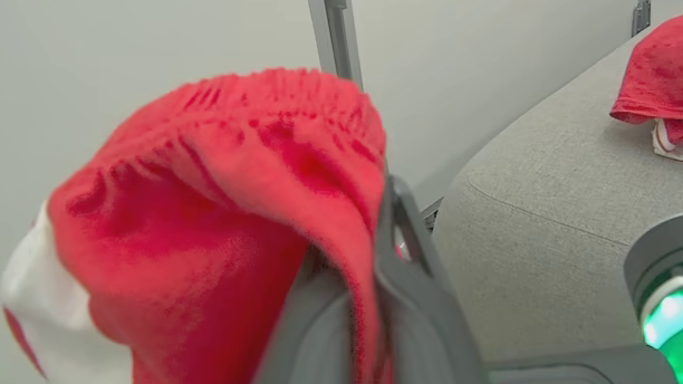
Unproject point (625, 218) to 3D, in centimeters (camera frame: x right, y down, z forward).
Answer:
(23.4, 2.2, 43.7)

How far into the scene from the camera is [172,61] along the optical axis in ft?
1.84

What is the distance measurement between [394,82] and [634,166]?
0.41 meters

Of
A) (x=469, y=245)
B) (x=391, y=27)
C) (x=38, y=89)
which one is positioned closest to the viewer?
(x=38, y=89)

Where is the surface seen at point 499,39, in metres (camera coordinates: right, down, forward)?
(0.289, -0.279, 0.970)

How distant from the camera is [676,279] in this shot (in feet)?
0.46

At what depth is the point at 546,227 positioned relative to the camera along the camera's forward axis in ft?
1.56

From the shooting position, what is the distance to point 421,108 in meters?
0.87

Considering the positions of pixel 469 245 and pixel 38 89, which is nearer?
pixel 38 89

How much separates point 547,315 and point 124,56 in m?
0.46

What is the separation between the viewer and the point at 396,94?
820 mm

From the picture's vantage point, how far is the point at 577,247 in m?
0.45

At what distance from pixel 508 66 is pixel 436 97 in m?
0.22

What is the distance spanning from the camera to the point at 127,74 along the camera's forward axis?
1.744 ft

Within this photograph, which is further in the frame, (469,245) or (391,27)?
(391,27)

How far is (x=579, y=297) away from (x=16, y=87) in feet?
1.66

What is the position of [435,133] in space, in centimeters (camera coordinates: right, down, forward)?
(16.0, -10.0, 91.8)

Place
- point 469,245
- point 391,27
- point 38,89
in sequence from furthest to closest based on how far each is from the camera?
point 391,27 > point 469,245 > point 38,89

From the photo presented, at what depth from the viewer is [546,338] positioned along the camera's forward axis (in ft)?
1.63

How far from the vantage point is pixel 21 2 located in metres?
0.46

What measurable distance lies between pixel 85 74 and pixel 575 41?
104.6 centimetres

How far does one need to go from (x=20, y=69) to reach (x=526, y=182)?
1.501 feet
